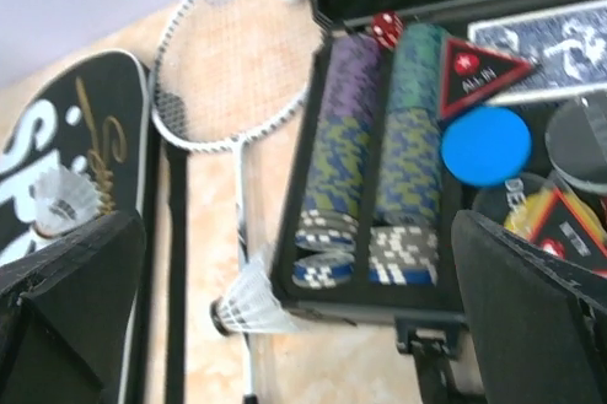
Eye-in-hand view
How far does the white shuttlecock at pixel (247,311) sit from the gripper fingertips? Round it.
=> around 21 centimetres
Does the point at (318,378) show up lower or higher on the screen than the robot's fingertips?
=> lower
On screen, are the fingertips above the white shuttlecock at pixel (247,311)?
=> yes
